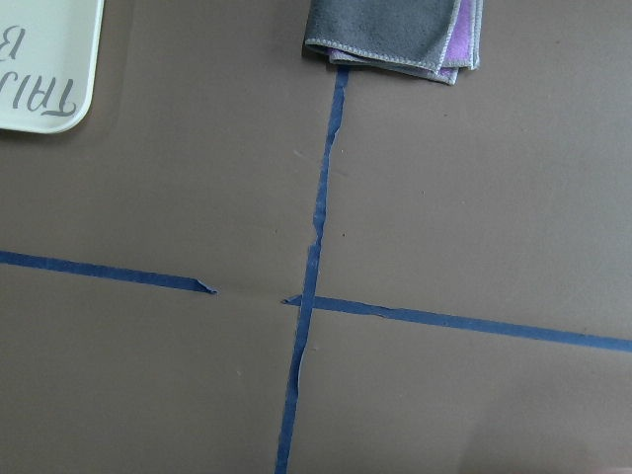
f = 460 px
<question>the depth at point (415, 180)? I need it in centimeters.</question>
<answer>37.5 cm.</answer>
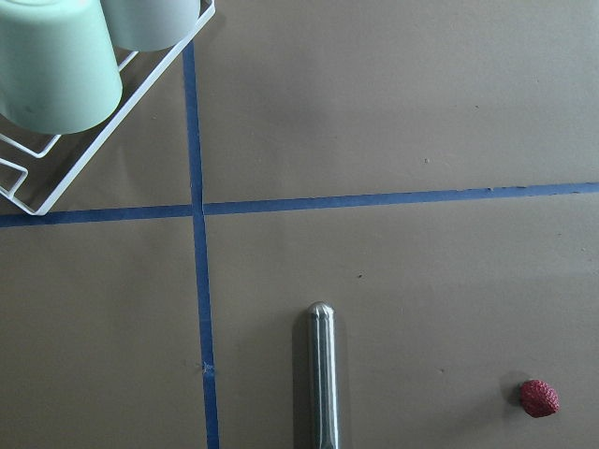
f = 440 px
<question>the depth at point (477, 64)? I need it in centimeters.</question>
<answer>40.4 cm.</answer>
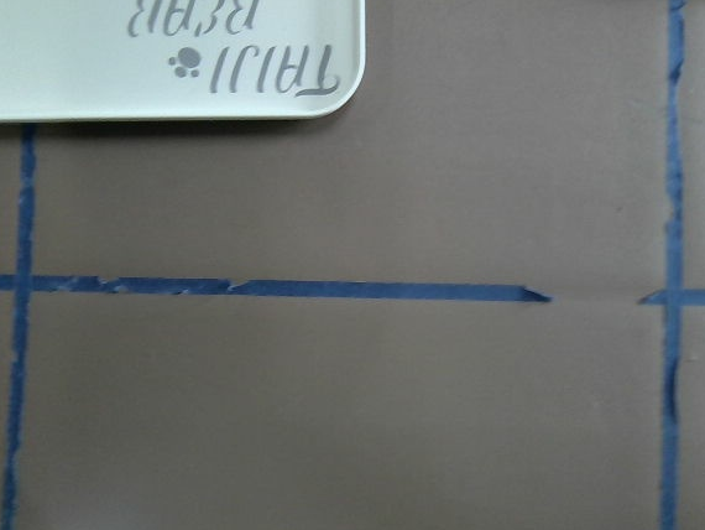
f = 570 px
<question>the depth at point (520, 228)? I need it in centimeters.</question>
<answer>35.2 cm.</answer>
